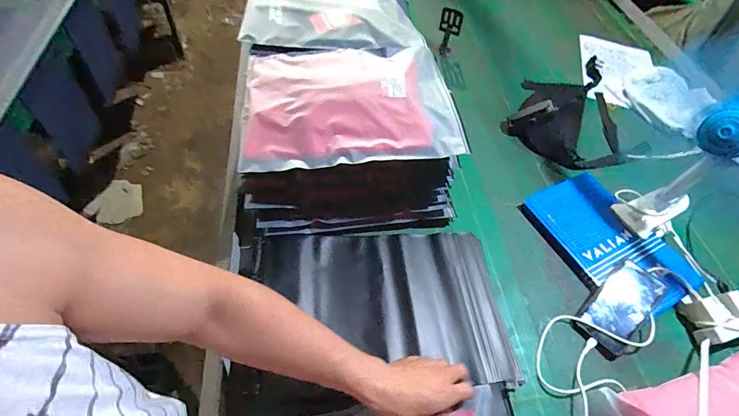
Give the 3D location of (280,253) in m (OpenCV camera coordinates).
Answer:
(-0.157, 0.081, 0.683)

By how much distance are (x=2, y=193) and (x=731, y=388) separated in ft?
2.68

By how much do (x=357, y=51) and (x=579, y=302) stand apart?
0.58 meters

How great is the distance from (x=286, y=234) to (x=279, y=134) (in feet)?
0.58

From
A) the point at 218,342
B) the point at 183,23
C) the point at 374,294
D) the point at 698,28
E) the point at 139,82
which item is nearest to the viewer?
the point at 218,342

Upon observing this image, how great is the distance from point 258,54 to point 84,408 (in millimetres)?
587

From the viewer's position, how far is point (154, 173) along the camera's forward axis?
1.83 meters

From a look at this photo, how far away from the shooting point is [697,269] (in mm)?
693

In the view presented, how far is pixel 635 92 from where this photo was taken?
39.38 inches

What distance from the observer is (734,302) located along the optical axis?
0.65 meters

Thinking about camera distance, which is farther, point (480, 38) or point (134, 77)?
point (134, 77)

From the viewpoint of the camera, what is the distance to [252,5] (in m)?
0.71

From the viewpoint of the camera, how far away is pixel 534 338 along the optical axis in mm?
621

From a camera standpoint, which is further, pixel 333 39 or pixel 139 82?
pixel 139 82

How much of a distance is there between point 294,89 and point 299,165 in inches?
5.48

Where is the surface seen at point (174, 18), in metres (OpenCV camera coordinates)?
(-1.145, -1.109, 2.265)

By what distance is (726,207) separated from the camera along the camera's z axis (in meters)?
0.80

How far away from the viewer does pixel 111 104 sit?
1963 mm

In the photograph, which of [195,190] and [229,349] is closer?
[229,349]

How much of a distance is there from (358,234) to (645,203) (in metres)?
0.55

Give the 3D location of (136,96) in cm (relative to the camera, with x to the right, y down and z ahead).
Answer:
(-121.7, -58.4, 201.9)

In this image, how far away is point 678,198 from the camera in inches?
27.85

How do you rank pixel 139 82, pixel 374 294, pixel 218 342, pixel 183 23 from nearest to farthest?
pixel 218 342 < pixel 374 294 < pixel 139 82 < pixel 183 23
